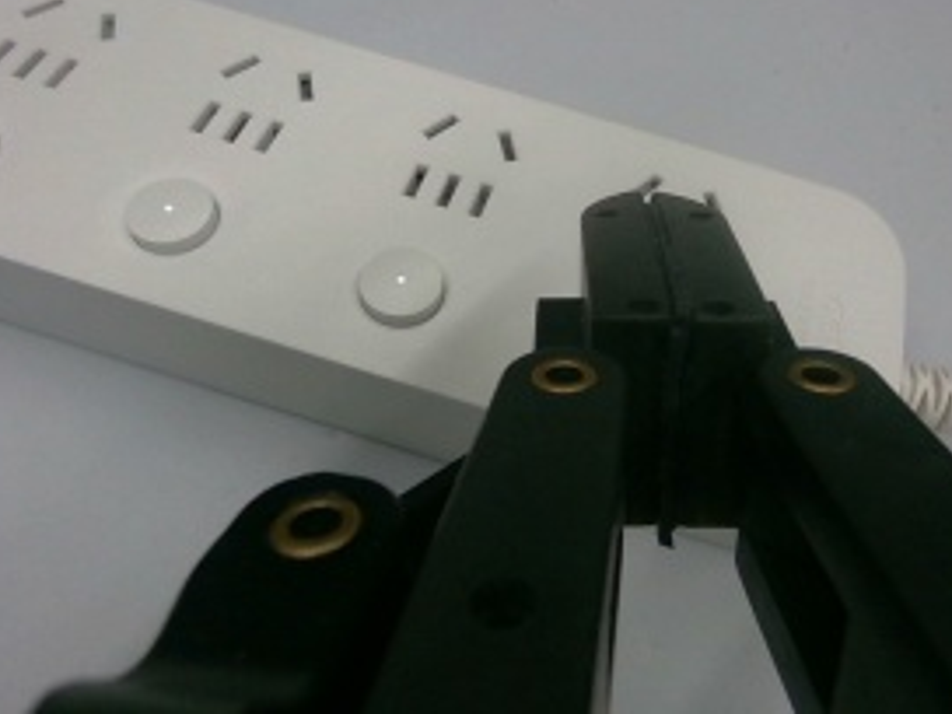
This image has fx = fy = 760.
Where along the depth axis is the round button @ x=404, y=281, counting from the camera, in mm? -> The round button @ x=404, y=281 sits about 130mm away.
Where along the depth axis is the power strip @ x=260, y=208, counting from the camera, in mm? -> The power strip @ x=260, y=208 sits about 136mm away.
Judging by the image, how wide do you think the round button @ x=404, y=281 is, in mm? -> My estimate is 14mm.
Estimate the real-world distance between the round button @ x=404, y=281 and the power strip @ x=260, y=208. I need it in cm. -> About 3.1cm.
